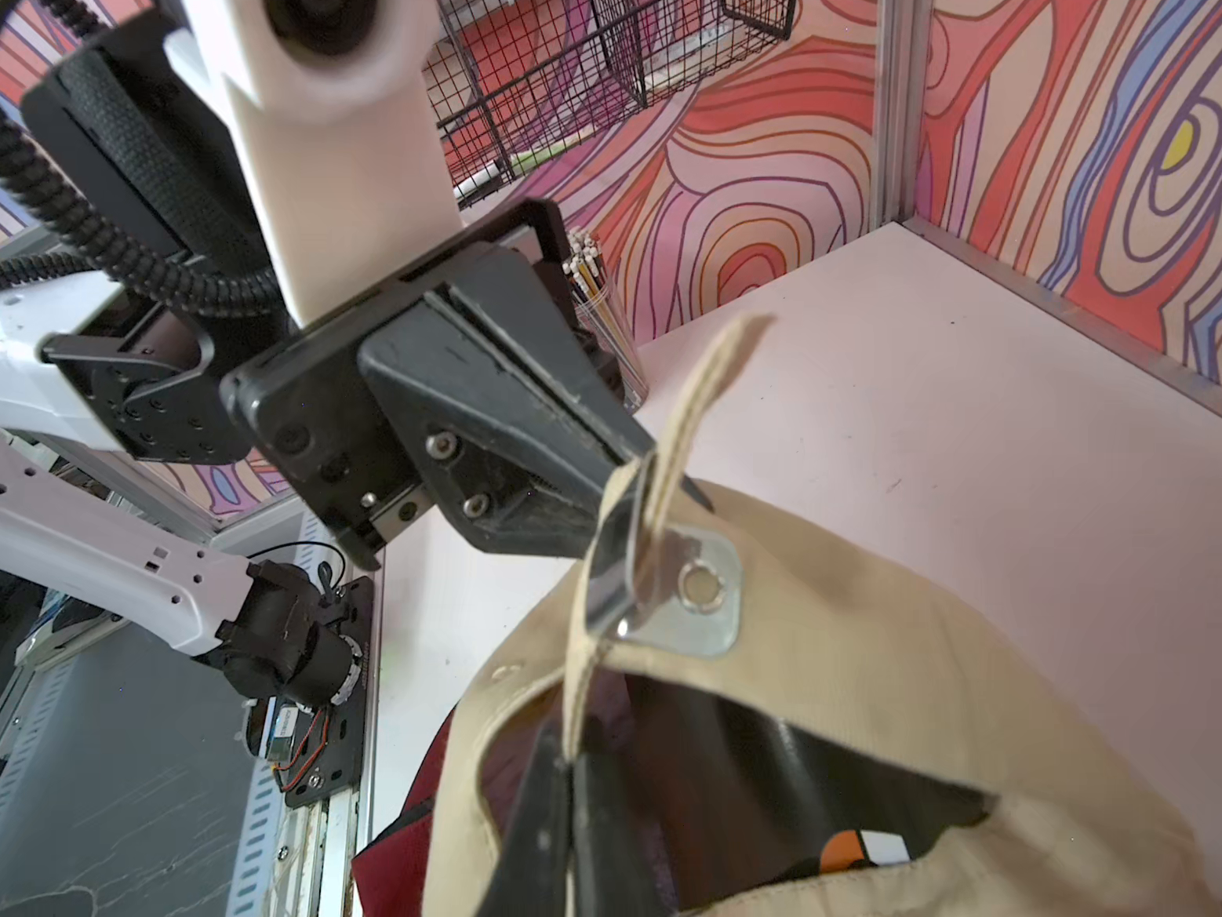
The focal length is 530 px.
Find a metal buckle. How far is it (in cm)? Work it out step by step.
Pixel: (667, 601)
Edge pixels: (597, 538), (742, 570)
Size in the image = √((742 - 597)² + (570 - 538)²) = 148 px
True size ≈ 2.4 cm
Distance from the camera = focal length · true size / size in the image = 530 · 2.4 / 148 = 8.6 cm
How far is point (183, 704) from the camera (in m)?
0.571
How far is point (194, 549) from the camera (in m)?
0.405
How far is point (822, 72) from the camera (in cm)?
56.9
